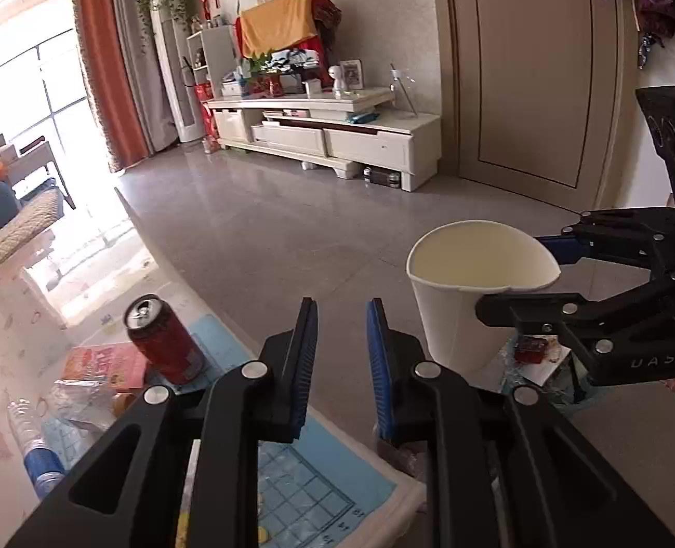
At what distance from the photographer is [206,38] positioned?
1.861m

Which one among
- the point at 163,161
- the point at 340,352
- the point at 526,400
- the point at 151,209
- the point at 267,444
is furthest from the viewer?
the point at 163,161

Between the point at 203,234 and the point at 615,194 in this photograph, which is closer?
the point at 615,194

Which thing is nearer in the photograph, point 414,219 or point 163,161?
point 414,219

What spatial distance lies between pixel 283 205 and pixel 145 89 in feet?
7.597

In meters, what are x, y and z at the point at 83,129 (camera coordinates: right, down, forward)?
(-2.588, -1.352, 2.240)

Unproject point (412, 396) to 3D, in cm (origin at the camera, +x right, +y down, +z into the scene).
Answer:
(1.9, 3.1, 7.6)

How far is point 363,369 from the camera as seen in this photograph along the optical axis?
810mm

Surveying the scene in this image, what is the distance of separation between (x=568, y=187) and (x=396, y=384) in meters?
1.486

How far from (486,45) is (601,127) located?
0.589 meters

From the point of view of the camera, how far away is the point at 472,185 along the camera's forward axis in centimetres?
143.5

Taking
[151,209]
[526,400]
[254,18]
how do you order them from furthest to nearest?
[151,209] → [254,18] → [526,400]

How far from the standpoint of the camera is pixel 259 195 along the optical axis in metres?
1.650

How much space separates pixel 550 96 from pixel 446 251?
4.227 ft

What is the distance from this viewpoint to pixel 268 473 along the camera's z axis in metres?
0.269

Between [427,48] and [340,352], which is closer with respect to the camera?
[340,352]

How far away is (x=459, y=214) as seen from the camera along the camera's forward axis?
4.140 ft

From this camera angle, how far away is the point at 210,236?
1.389 metres

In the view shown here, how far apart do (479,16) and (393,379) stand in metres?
1.447

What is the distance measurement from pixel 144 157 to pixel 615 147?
3.650 m

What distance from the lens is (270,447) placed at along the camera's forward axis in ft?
0.953

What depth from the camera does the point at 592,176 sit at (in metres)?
1.001

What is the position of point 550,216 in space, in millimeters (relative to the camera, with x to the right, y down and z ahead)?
(918, -222, 1157)
